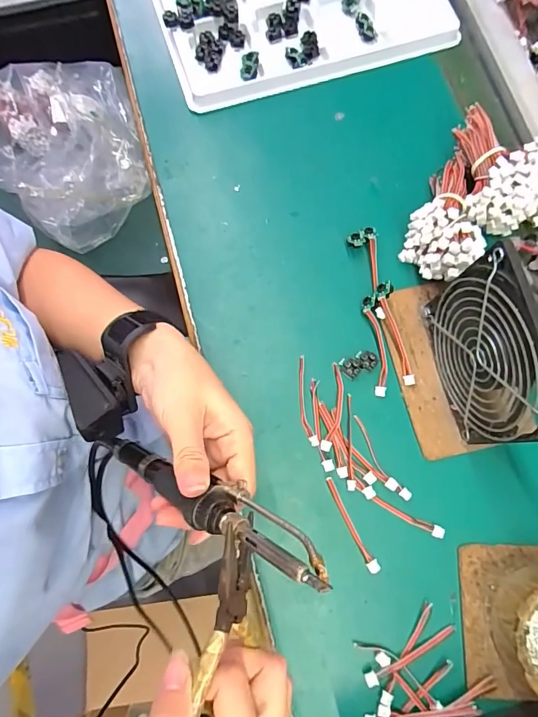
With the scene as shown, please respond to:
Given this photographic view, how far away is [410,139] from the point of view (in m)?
0.384

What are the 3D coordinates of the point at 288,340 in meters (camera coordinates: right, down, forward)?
(0.016, -0.016, 0.355)

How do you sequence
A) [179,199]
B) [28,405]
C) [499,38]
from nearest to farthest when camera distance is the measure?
[28,405] → [179,199] → [499,38]

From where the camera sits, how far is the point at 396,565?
12.31 inches

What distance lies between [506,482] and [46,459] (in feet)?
1.121

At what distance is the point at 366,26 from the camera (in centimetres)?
41.6

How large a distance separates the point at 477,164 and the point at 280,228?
0.574 feet

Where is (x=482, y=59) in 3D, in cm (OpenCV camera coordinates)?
(21.7, -30.5, 42.4)

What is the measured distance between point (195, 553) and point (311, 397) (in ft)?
0.943

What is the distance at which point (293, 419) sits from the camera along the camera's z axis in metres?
0.338

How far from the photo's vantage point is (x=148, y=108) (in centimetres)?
40.6

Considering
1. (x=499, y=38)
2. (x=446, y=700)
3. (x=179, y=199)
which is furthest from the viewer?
(x=499, y=38)

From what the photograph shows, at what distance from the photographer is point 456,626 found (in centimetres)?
30.5

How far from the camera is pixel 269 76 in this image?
1.326 ft

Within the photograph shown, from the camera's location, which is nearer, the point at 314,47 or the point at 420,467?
the point at 420,467

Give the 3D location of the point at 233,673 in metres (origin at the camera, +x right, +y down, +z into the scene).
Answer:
(-0.017, 0.154, 0.197)

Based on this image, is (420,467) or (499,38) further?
(499,38)

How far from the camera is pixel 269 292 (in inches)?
14.38

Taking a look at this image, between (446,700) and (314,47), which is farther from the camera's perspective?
(314,47)

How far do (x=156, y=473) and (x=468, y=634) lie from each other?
26.0cm

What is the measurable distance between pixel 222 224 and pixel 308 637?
34.9 cm

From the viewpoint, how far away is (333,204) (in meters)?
0.382

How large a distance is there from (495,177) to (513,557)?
0.980 ft
